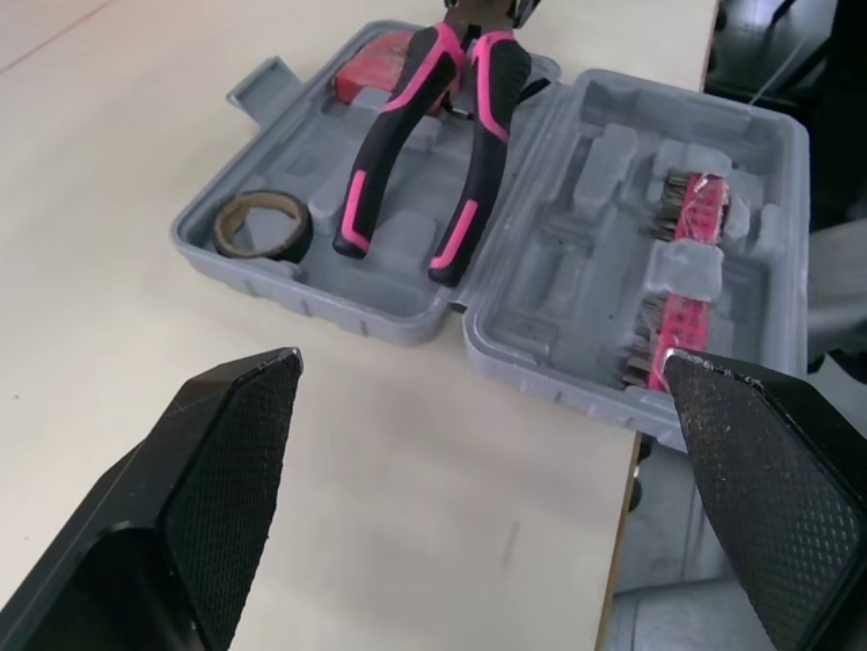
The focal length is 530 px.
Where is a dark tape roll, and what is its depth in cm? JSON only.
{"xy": [233, 216], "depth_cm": 23.2}
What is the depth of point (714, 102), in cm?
27.6
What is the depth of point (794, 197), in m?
0.239
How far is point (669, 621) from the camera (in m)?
0.298
